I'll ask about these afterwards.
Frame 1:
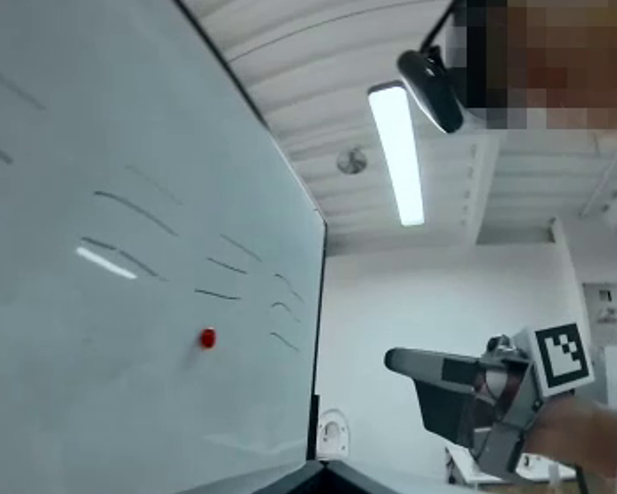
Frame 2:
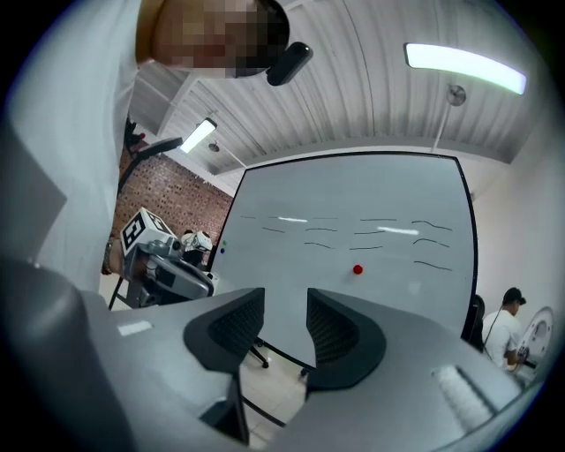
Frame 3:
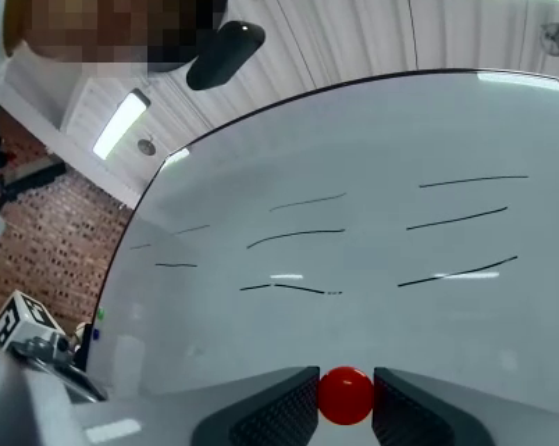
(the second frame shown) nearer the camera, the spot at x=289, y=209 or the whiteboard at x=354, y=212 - The whiteboard at x=354, y=212
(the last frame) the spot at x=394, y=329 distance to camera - 12.3 cm
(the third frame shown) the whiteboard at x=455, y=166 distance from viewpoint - 17.2 cm
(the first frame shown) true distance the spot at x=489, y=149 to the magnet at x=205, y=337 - 213.8 cm
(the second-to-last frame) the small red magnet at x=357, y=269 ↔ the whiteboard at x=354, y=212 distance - 20.4 cm
